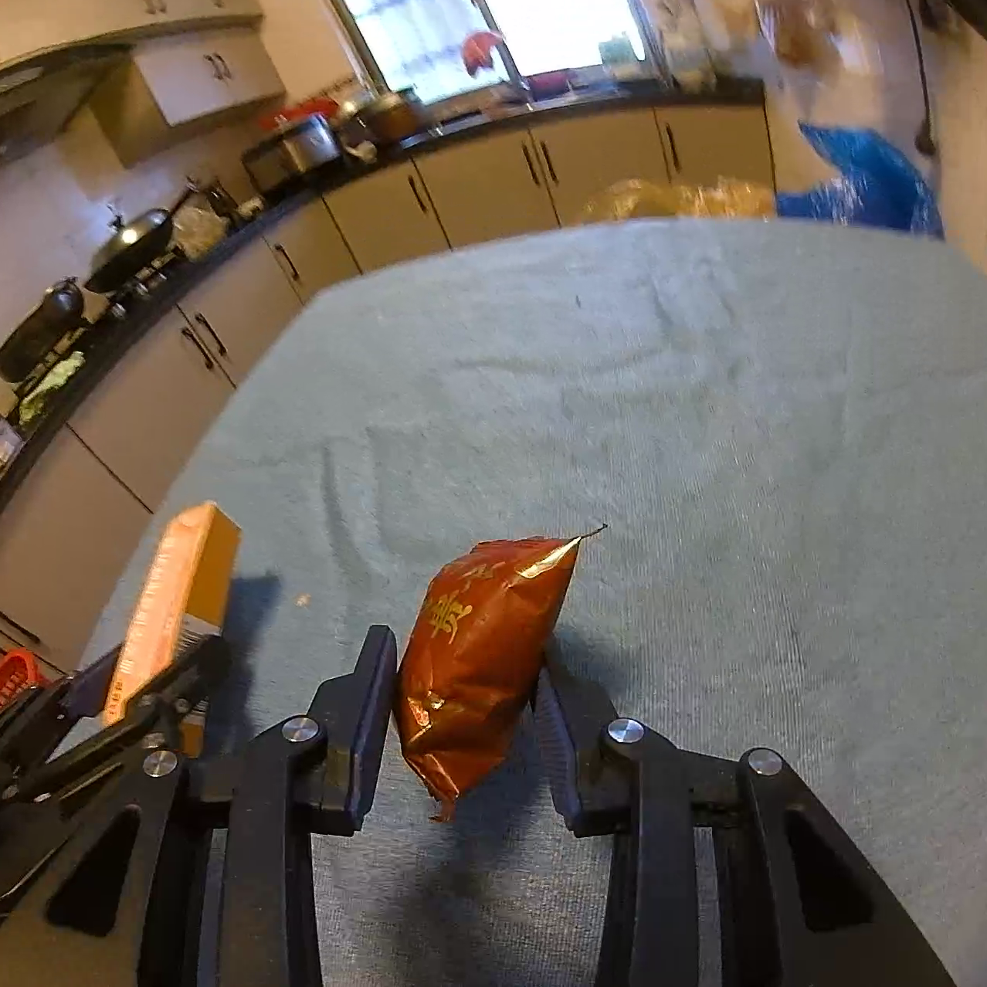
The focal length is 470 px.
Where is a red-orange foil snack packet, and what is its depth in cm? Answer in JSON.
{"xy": [471, 664], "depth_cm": 9.7}
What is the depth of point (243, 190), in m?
1.44
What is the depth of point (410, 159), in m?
1.16
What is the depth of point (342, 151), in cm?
129.2
